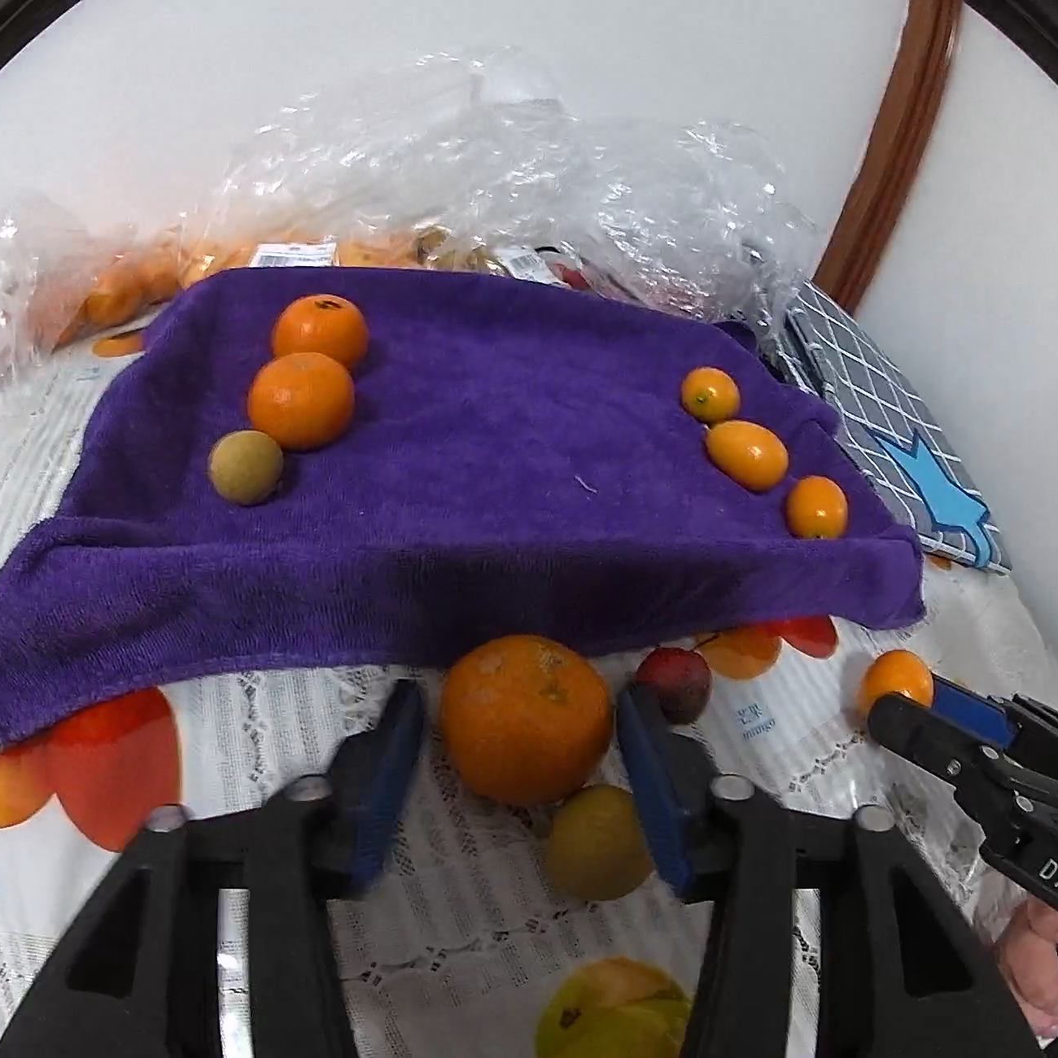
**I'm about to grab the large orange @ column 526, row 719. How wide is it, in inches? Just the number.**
1.5

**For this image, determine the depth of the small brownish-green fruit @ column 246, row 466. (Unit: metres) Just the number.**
0.138

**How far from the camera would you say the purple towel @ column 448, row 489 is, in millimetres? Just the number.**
176

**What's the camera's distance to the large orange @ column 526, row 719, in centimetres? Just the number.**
10.1

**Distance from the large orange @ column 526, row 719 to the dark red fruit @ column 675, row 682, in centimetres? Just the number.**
5.3

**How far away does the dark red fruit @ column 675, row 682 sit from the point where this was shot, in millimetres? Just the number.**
133

